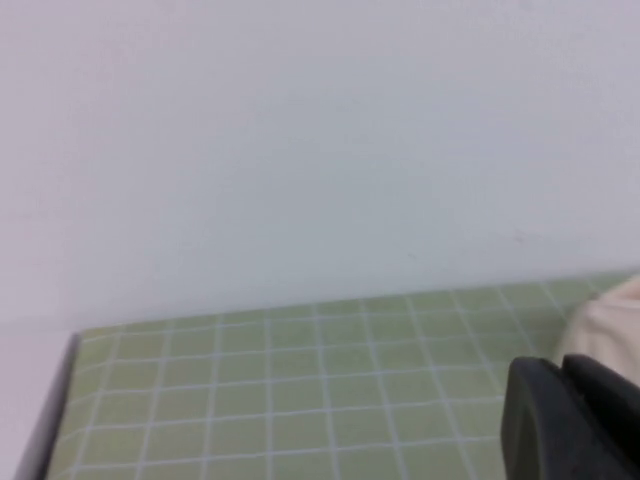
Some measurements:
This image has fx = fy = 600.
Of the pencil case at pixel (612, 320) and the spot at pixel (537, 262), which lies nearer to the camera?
The pencil case at pixel (612, 320).
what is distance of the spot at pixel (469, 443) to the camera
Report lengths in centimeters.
46.8 centimetres.
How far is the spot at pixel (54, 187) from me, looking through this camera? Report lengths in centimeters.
55.7 centimetres.
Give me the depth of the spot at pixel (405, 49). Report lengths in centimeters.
52.4 centimetres.
